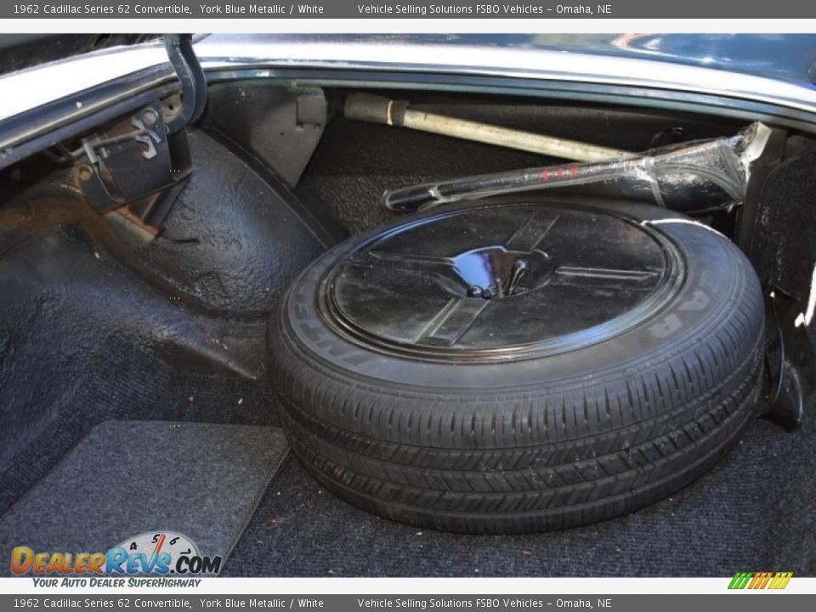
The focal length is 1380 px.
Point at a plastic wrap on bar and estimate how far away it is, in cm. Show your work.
Pixel: (620, 177)
Opposite edges: (386, 197), (763, 150)
Size in the image = sqrt((763 - 386)^2 + (197 - 150)^2) = 380 px
True size: about 63.0 cm
Depth = focal length * true size / size in the image = 1380 * 63.0 / 380 = 228.8 cm
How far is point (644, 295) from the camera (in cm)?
200.8
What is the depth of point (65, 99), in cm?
207.0
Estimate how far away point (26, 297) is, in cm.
232.9
